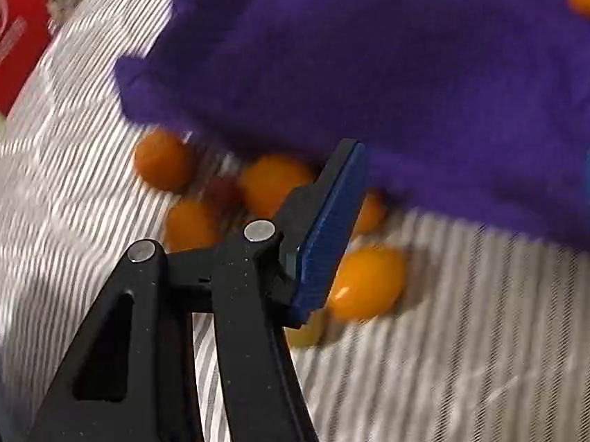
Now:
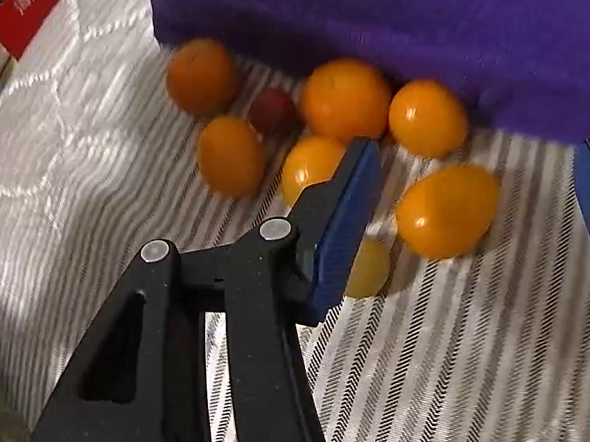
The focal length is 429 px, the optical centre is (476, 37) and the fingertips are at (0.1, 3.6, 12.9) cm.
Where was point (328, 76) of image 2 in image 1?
[265, 169]
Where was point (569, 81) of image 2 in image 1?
[475, 166]
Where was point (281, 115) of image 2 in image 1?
[229, 200]
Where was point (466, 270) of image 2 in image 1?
[385, 328]
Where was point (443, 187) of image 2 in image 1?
[363, 261]
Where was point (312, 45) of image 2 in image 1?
[253, 134]
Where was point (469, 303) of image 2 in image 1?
[390, 353]
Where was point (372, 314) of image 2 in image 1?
[312, 361]
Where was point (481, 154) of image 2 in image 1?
[394, 233]
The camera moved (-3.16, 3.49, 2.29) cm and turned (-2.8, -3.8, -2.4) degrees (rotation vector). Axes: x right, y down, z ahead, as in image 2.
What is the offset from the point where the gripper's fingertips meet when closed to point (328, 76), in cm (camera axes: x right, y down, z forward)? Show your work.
In image 1: (265, 169)
Lens distortion: too large to triangulate
Depth by eye: about 17.1 cm
Right of the camera: about -6.2 cm
Down from the camera: about 1.6 cm
From the fingertips = (right, down, depth) - fingertips = (-6.2, 1.6, 17.1) - (0.1, 3.6, 12.9) = (-6.3, -2.0, 4.2) cm
Between the fingers? no
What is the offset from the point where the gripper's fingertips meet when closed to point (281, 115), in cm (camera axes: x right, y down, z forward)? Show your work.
In image 1: (229, 200)
Lens distortion: too large to triangulate
Depth by eye: about 17.4 cm
Right of the camera: about -8.7 cm
Down from the camera: about 3.4 cm
From the fingertips = (right, down, depth) - fingertips = (-8.7, 3.4, 17.4) - (0.1, 3.6, 12.9) = (-8.8, -0.2, 4.5) cm
Between the fingers? no
